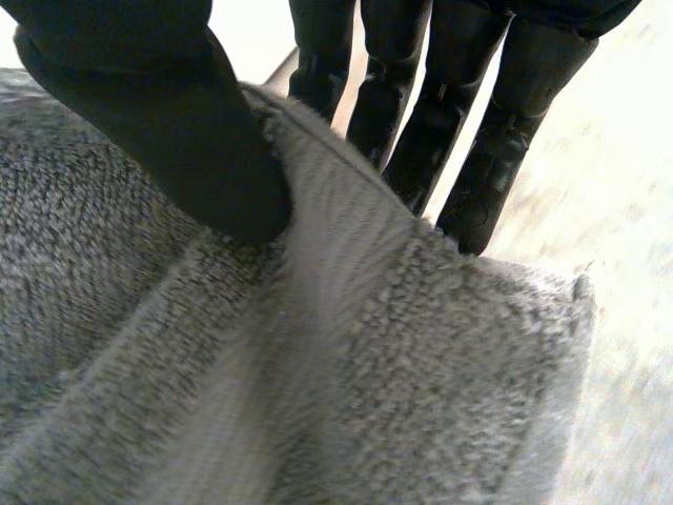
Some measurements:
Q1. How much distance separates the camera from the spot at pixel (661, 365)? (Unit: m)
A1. 0.451 m.

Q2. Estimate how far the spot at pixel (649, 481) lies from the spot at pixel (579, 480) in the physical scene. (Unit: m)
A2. 0.062 m.

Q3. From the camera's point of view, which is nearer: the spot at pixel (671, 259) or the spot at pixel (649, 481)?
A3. The spot at pixel (649, 481).

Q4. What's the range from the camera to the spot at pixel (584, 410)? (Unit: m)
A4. 0.459 m.

